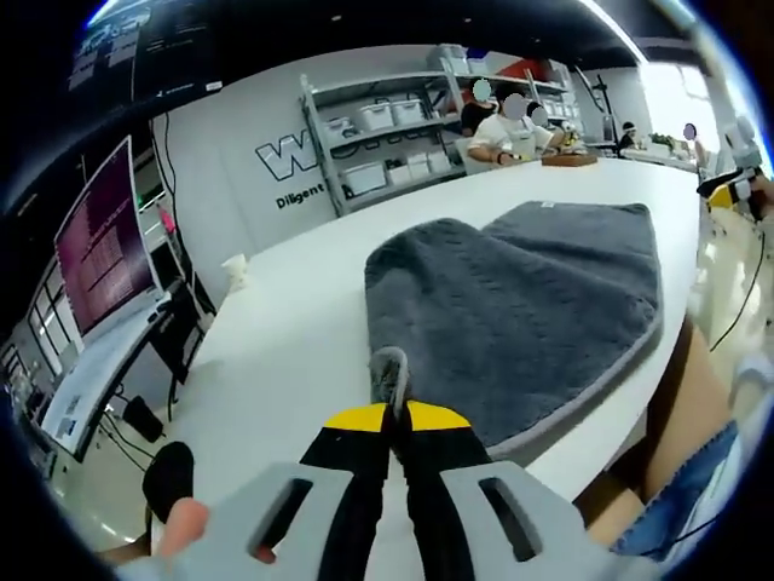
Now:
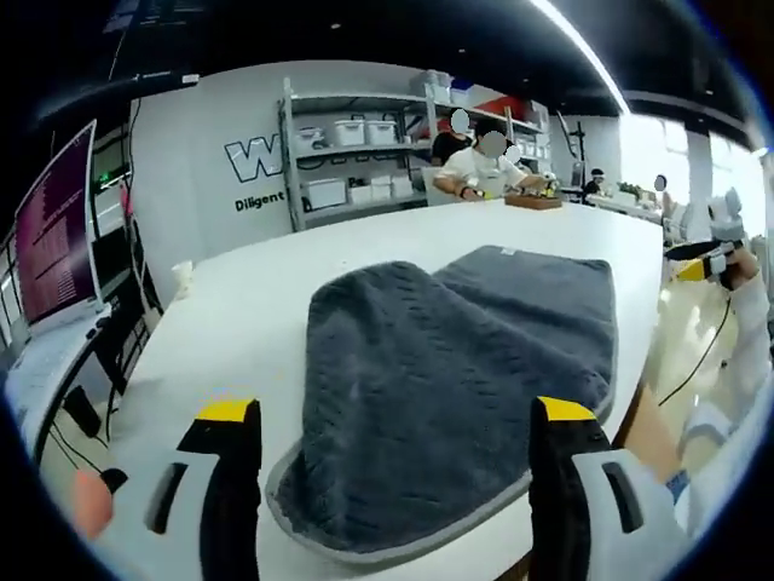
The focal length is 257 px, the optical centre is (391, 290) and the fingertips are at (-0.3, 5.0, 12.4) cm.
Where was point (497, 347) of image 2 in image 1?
[545, 283]
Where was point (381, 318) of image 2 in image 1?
[433, 270]
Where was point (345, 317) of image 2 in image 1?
[399, 273]
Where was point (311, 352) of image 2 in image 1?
[371, 309]
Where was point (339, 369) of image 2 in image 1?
[398, 318]
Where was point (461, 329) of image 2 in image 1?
[509, 271]
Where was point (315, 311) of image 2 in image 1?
[370, 273]
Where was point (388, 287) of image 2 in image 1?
[437, 242]
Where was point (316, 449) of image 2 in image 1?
[379, 388]
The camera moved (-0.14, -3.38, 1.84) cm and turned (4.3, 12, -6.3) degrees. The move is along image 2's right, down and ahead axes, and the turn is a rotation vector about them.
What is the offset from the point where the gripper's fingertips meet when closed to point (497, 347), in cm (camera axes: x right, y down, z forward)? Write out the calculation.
Match in image 1: (545, 283)
Lens distortion: too large to triangulate
Depth ≈ 24.5 cm
Right of the camera ≈ 10.9 cm
Down from the camera ≈ 6.0 cm
From the fingertips = (right, down, depth) - fingertips = (10.9, 6.0, 24.5) - (-0.3, 5.0, 12.4) = (11.2, 1.0, 12.1) cm
Between the fingers? no
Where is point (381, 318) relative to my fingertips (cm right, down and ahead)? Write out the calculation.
Match in image 1: (433, 270)
Lens distortion: small
Corrected for the turn = (433, 270) rotated by (-4.3, -12, 6.3) degrees = (380, 291)
Disparity in y = 291 - 318 = -27 px
Pixels from centre = 291 - 290 = 1 px
Depth = (focal length * move down - pixels from centre * move ahead) / disparity = (257 * (-3.38) - 1 * 1.84) / (-27) = (-868.66 - 1.84) / (-27) = -870.5 / (-27) = 32.2 cm
Right of the camera = (x - centre x) * depth / focal length = (381 - 391) * 32.2 / 257 = -1.3 cm
Down from the camera = (y - centre y) * depth / focal length = (318 - 290) * 32.2 / 257 = 3.5 cm
From the fingertips = (right, down, depth) - fingertips = (-1.3, 3.5, 32.2) - (-0.3, 5.0, 12.4) = (-1.0, -1.5, 19.8) cm
Between the fingers? no
